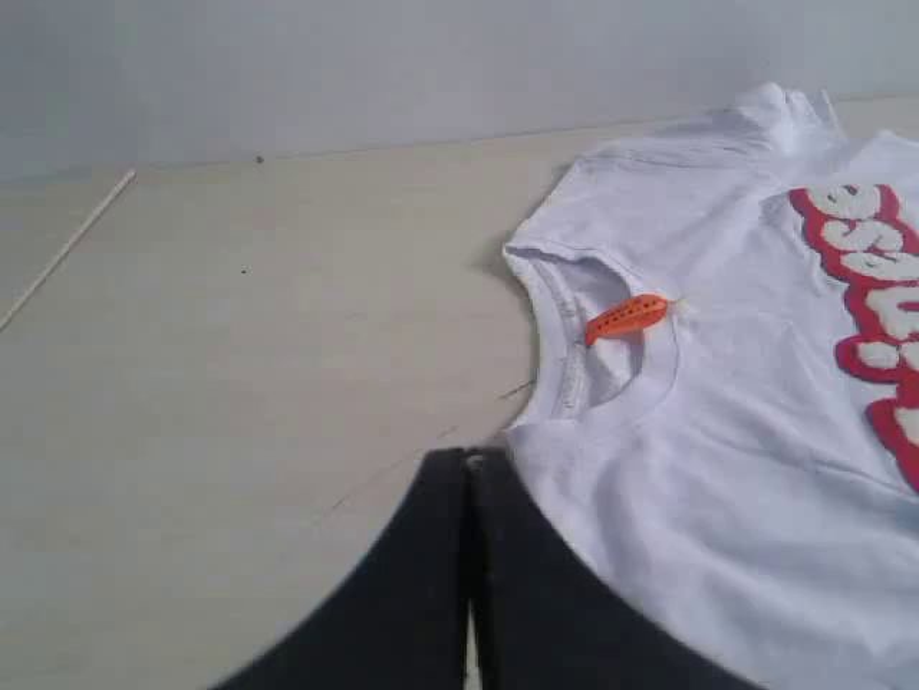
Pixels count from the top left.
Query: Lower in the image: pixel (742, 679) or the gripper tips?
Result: In the image, pixel (742, 679) appears lower than the gripper tips.
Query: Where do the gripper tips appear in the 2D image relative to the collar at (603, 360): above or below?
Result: In the 2D image, the gripper tips are below the collar at (603, 360).
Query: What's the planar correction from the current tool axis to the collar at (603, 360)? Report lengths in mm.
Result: In the gripper frame, pointing the fingers straight at the collar at (603, 360) calls for a shift of 79 mm right and 89 mm down.
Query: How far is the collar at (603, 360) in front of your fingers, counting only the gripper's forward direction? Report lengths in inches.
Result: Depth-wise, along the approach, the collar at (603, 360) lies in front of the fingers by 10.1 in.
